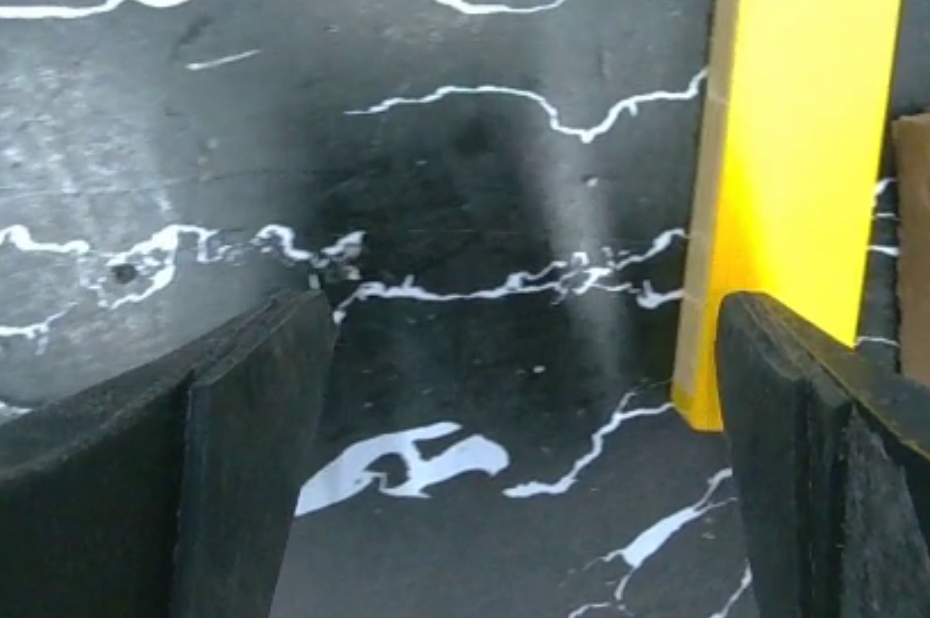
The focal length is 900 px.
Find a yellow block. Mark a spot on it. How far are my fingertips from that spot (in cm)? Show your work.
Where the fingertips would meet: pixel (514, 306), depth ≈ 14.9 cm
Yellow block: pixel (790, 164), depth ≈ 15.3 cm
Ahead = object depth − fingertip depth = 15.3 − 14.9 = 0.4 cm
Right of the fingertips ≈ 4.7 cm
Down from the fingertips ≈ -2.4 cm
Straight-line distance = √(ahead² + right² + down²) = √(0.4² + 4.7² + (-2.4)²) = 5.3 cm
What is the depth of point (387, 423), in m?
0.162
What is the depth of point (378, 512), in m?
0.164
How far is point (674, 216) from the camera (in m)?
0.167
